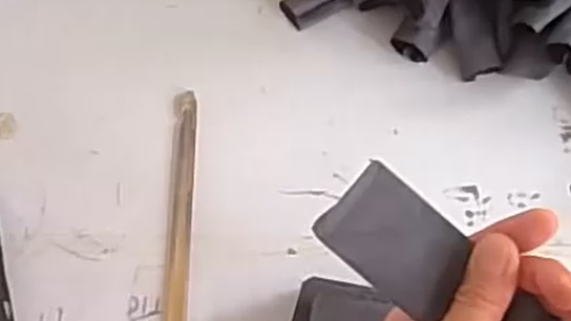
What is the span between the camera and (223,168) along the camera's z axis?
618 mm

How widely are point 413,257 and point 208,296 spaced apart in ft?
0.797

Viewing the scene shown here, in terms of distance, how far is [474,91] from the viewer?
64.8 cm

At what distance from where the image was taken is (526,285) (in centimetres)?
35.0

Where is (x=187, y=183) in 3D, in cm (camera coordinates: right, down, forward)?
(-7.2, 1.6, 61.1)

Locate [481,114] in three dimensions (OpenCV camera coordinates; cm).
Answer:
(15.4, -3.6, 63.9)

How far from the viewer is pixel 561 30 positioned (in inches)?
23.63

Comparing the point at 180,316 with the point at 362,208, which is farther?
the point at 180,316

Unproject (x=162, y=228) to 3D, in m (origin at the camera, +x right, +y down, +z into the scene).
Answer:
(-0.088, 0.048, 0.597)

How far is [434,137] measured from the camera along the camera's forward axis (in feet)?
2.060

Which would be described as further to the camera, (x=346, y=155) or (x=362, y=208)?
(x=346, y=155)

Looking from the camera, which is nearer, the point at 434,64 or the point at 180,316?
the point at 180,316

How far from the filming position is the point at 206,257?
1.909ft

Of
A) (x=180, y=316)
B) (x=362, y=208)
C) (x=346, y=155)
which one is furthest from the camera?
(x=346, y=155)

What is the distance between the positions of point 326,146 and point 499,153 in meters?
0.132

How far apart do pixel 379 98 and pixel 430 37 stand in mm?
64

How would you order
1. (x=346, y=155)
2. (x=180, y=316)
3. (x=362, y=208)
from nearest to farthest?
(x=362, y=208) < (x=180, y=316) < (x=346, y=155)

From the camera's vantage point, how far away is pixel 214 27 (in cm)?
68.5

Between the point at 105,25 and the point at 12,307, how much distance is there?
0.822 ft

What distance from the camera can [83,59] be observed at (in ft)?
2.225

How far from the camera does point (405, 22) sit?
0.657 metres

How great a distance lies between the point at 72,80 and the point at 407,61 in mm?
270

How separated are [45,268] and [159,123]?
13.7 cm
